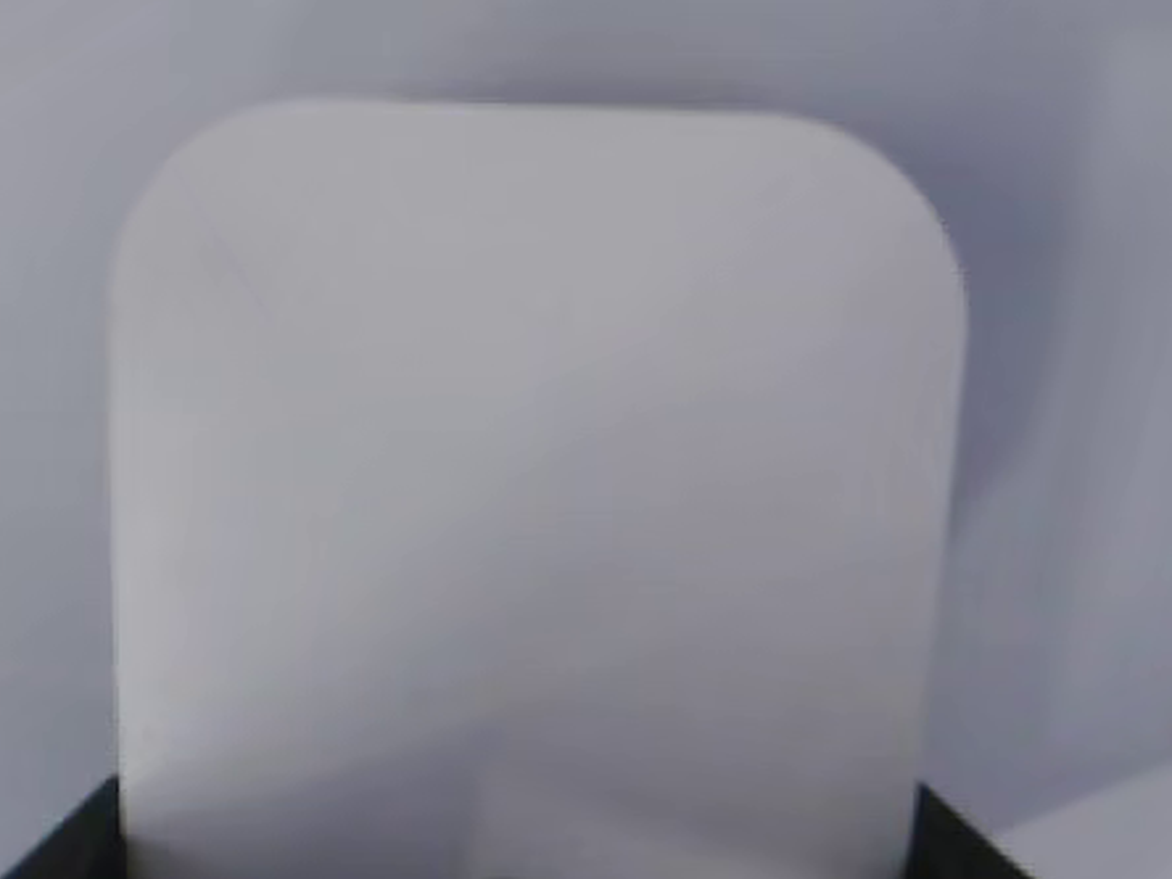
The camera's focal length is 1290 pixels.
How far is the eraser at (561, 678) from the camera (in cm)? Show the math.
Actual size ≈ 6.1 cm
Opposite edges: (117, 678), (925, 678)
Apparent size = 925 - 117 = 808 px
Depth = focal length × actual size / apparent size = 1290 × 6.1 / 808 = 9.7 cm
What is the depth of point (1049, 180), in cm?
13.3
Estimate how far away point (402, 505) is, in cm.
9.4
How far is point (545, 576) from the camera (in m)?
0.095
